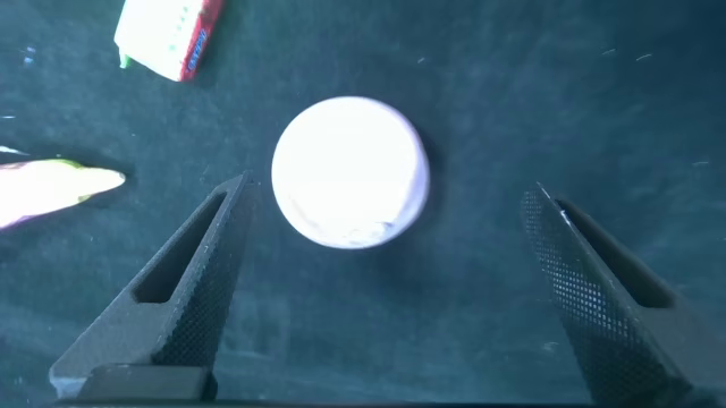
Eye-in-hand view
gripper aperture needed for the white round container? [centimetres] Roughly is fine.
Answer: 6
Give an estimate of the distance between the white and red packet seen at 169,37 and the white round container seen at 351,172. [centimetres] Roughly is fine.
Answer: 10
